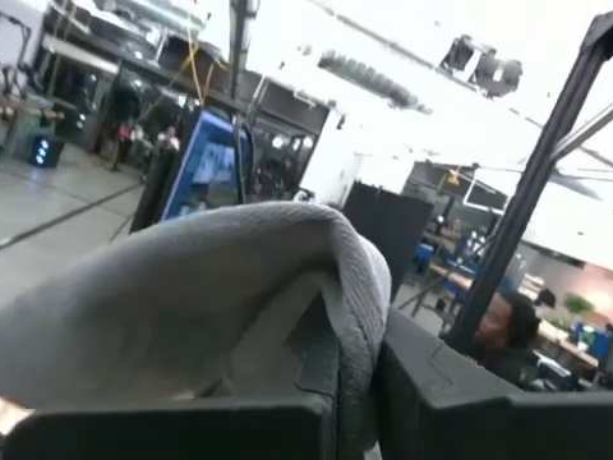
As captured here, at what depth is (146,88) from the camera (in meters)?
5.574

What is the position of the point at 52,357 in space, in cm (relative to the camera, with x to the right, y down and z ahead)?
(-6.5, 3.3, 10.5)

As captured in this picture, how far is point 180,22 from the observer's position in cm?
507.8

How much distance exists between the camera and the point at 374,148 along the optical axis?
517.8 centimetres

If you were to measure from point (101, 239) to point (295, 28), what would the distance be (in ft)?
9.819

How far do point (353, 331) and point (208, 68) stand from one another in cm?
590.2

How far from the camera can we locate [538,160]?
70.8 centimetres

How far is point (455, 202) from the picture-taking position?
507.3 cm

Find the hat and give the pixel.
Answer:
[199,300]

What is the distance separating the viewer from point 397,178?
519.6cm

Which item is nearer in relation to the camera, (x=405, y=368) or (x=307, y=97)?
(x=405, y=368)

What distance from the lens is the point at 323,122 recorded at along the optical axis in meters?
5.245

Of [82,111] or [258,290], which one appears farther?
[82,111]

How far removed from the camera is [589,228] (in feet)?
14.576

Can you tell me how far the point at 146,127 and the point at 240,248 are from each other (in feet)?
20.284

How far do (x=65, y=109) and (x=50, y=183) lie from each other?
40.29 inches

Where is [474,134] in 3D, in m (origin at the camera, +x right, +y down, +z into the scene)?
(1.933, -1.095, 4.758)

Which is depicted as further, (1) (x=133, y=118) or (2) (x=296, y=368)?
(1) (x=133, y=118)
